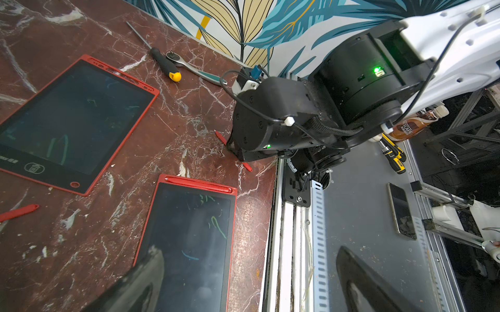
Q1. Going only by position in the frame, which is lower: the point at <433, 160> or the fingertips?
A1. The fingertips.

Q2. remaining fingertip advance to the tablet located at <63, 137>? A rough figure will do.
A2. 8 in.

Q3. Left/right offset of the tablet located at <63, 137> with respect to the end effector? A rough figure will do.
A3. 11 in to the left.

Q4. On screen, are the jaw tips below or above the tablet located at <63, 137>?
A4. Below.

